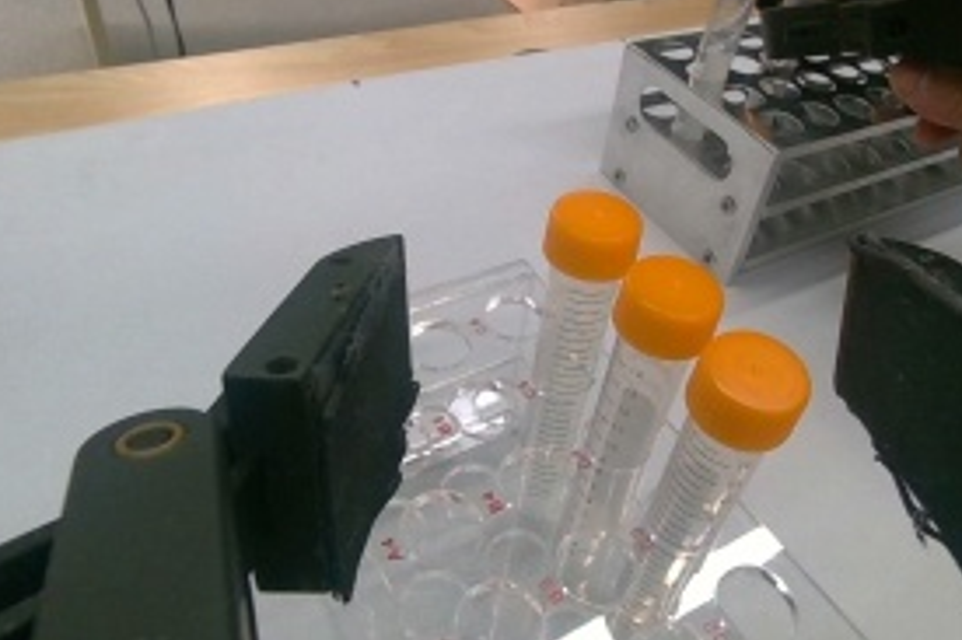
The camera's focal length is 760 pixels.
**Which side of the orange-capped tube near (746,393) do I nudge, right or left, so it ends up farther from the middle of the image?**
left

**In a horizontally flipped copy of this photo, which side of the orange-capped tube would the orange screw cap near (592,232) be on: right or left?**
right

